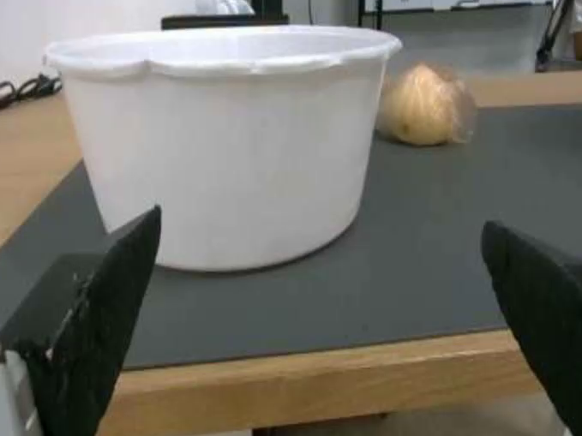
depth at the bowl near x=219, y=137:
8.4 inches.
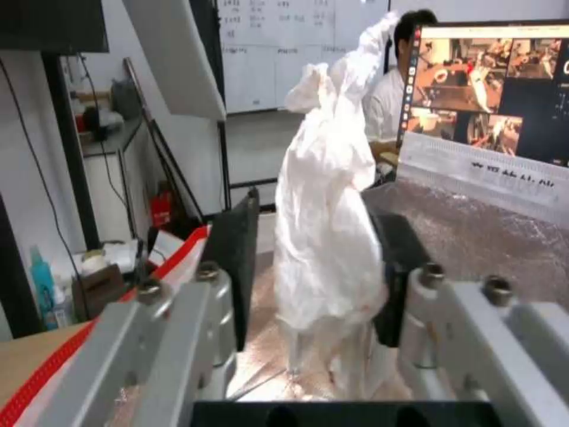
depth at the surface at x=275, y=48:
102.1 inches.
